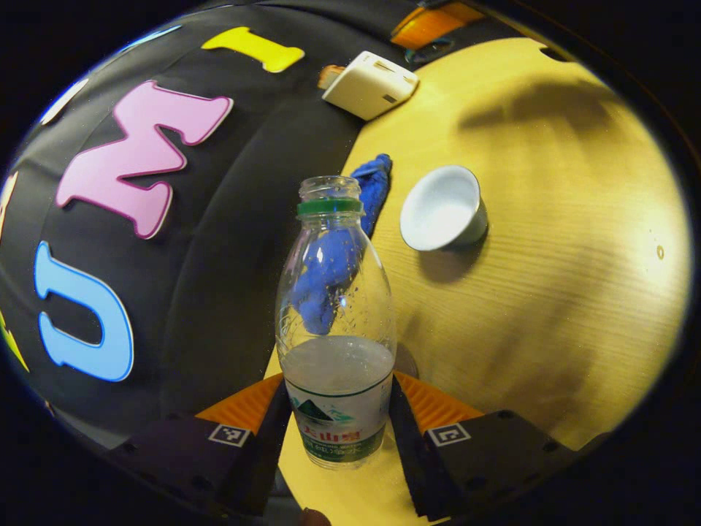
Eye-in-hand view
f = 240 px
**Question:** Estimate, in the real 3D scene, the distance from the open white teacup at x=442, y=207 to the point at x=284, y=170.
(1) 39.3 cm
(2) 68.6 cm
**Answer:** 1

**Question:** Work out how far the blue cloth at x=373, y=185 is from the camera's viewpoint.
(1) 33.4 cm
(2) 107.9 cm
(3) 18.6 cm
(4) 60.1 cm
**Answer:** 1

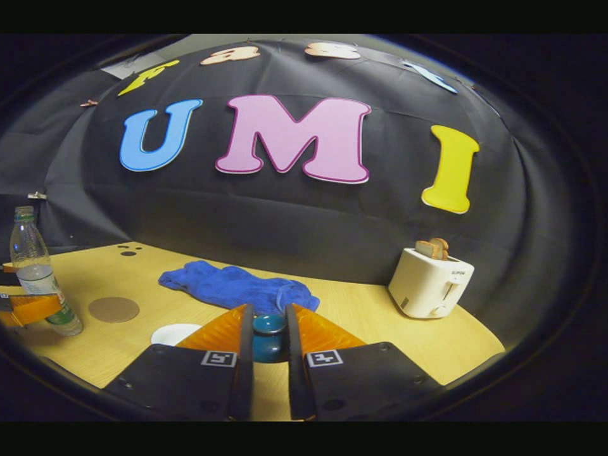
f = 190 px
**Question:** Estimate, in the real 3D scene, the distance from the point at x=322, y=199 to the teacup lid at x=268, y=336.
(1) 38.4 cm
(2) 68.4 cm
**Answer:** 1

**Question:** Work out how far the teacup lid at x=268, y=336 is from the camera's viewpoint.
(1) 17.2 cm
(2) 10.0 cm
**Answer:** 2

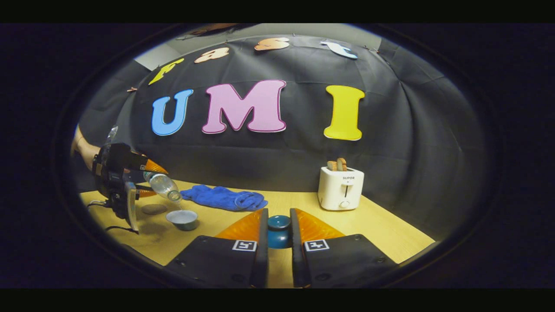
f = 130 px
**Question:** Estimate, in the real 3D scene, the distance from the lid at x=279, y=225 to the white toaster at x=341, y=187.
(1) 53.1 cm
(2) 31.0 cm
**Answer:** 2

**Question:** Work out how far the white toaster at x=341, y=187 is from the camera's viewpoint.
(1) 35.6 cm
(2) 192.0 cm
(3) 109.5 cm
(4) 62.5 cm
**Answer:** 1

